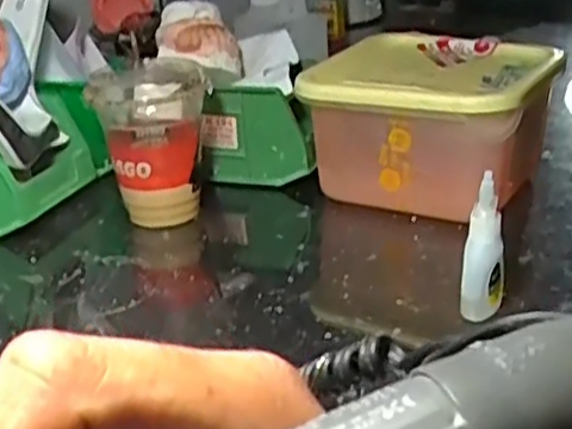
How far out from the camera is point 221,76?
693 millimetres

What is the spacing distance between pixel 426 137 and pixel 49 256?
290 mm

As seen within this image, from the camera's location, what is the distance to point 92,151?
0.698m

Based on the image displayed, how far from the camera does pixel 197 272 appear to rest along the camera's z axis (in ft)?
2.107

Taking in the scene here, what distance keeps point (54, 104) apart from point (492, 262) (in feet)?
1.317

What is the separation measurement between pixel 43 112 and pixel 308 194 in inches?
8.96

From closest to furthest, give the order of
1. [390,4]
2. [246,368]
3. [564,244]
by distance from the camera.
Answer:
[246,368] → [564,244] → [390,4]

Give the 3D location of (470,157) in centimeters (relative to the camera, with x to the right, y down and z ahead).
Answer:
(13.1, -4.0, 55.8)

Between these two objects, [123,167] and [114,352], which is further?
[123,167]

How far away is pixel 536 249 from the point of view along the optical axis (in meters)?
0.523

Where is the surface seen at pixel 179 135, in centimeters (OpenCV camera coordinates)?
(-8.5, -6.4, 63.4)

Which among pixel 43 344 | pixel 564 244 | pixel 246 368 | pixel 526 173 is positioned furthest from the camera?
pixel 526 173

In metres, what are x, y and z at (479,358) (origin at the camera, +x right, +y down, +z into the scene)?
(0.037, 0.027, 0.148)

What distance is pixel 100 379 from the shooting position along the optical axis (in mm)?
133

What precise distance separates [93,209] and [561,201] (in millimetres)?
380

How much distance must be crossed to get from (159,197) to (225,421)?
46.4 cm

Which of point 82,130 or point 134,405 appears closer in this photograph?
point 134,405

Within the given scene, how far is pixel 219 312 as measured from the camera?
0.487 m

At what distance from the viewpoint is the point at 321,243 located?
645 millimetres

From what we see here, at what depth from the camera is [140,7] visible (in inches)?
33.06

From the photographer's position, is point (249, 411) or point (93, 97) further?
point (93, 97)

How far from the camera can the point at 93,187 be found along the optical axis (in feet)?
2.281

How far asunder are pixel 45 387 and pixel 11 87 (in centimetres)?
54.2
